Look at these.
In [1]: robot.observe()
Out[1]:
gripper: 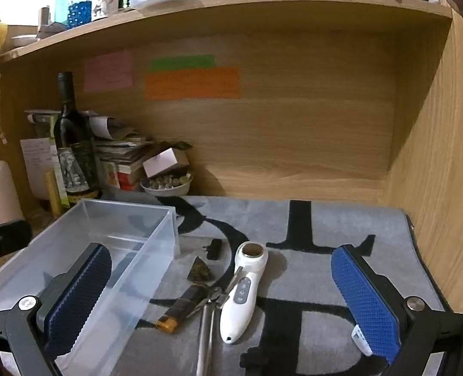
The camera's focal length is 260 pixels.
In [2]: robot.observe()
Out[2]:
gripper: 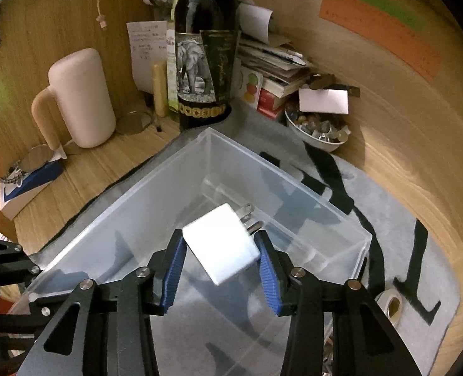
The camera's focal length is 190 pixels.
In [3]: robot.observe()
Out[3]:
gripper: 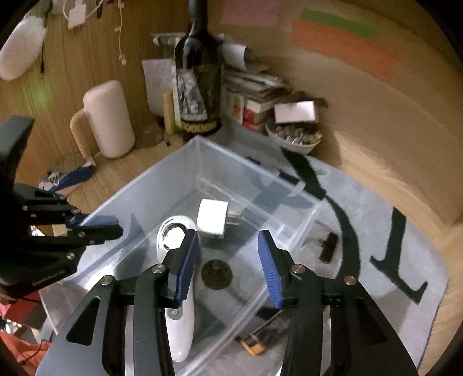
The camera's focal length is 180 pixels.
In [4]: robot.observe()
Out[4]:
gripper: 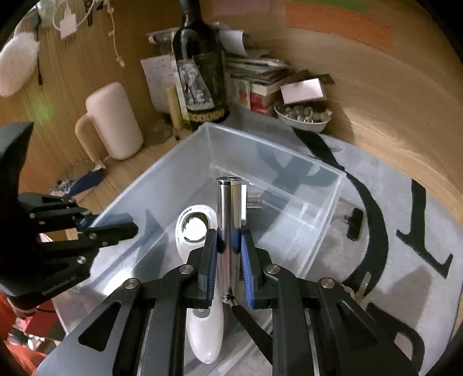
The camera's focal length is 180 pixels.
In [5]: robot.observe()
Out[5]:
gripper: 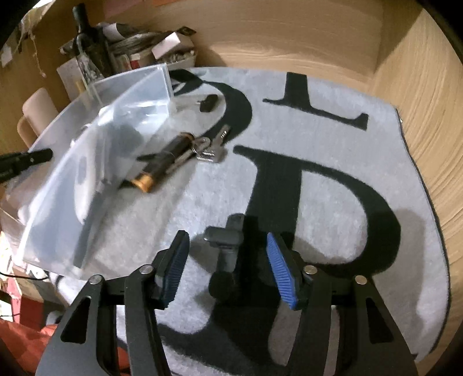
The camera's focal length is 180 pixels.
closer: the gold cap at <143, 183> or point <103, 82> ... gold cap at <143, 183>
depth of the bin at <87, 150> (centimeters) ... 10.9
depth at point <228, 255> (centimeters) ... 11.2
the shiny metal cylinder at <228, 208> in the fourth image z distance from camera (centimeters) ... 10.8
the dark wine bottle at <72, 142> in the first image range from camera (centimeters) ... 40.6
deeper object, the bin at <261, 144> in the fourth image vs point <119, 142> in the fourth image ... point <119, 142> in the fourth image
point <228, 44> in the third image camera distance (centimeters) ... 21.1
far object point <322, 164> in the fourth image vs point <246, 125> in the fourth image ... point <246, 125> in the fourth image
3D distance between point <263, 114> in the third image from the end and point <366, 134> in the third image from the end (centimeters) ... 20.8
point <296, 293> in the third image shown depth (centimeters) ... 6.2
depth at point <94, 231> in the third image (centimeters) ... 13.0
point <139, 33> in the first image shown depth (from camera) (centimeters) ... 37.0
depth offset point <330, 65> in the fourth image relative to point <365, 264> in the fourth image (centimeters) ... 8.3
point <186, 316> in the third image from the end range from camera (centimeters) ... 13.1
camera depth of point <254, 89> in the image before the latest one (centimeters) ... 26.5
